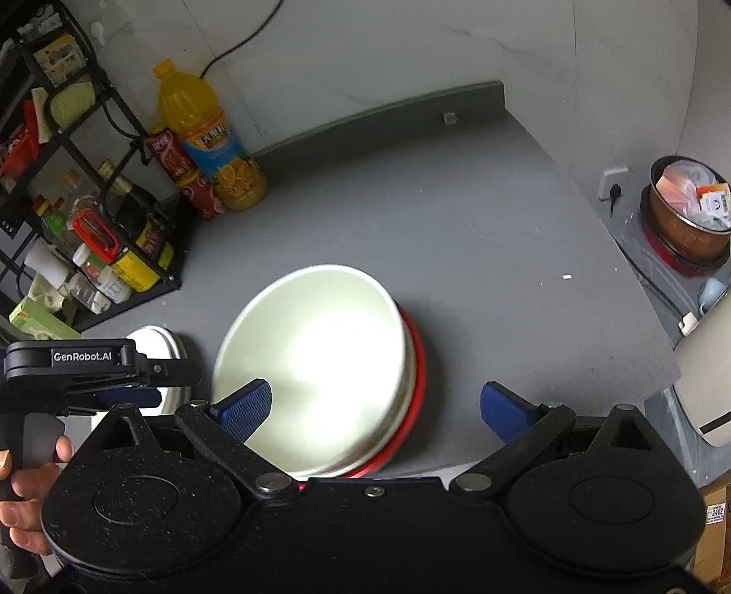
Q: distance between the point at x=559, y=248 and the orange drink bottle near x=206, y=137 in cm? Tell me briefly.
Answer:
Approximately 46.7 centimetres.
which of the point at x=661, y=213 and the point at x=513, y=228 does the camera see from farther away
Answer in a sentence.
Answer:
The point at x=661, y=213 lies farther out.
what's the real distance the point at x=600, y=300 to the point at x=507, y=353
Give it in cm. Tell me briefly.
Answer:
11.0 centimetres
